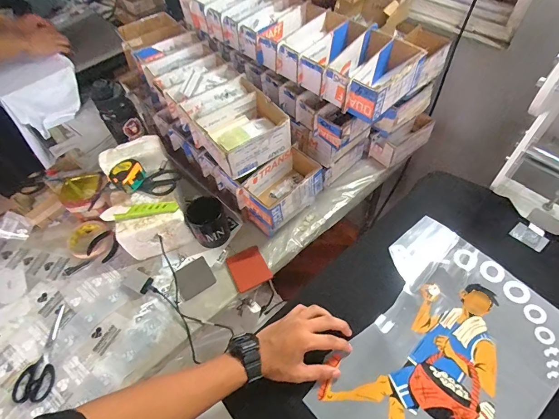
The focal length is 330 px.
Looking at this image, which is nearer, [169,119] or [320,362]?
[320,362]

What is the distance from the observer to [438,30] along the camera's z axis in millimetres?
784

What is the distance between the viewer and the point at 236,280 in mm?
717

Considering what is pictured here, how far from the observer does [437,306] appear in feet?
1.731

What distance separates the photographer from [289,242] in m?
0.770

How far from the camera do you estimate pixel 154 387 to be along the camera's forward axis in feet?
1.254

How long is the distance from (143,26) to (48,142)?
1.729 ft

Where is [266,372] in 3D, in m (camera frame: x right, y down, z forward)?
(-0.019, 0.227, 0.459)

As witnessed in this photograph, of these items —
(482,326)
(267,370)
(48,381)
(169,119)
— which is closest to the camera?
(267,370)

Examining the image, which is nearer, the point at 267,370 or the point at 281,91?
the point at 267,370

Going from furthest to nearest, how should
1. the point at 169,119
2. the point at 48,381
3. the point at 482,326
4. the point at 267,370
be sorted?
1. the point at 169,119
2. the point at 48,381
3. the point at 482,326
4. the point at 267,370

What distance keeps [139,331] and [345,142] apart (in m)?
0.579

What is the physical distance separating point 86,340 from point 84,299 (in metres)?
0.097

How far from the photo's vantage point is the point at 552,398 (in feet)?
1.468

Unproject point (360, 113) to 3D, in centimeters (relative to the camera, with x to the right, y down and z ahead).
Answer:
(15.4, -18.3, 62.9)

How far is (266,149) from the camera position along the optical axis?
0.678 meters

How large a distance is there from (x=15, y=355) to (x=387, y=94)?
89.5 centimetres

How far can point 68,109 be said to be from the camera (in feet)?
3.844

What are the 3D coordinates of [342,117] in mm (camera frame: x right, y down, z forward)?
(135, -198, 710)

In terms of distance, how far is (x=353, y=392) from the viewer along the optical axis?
47.0 cm

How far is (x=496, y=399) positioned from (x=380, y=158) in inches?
22.81

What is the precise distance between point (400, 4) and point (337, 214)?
1.610 feet

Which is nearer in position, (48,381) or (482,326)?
(482,326)
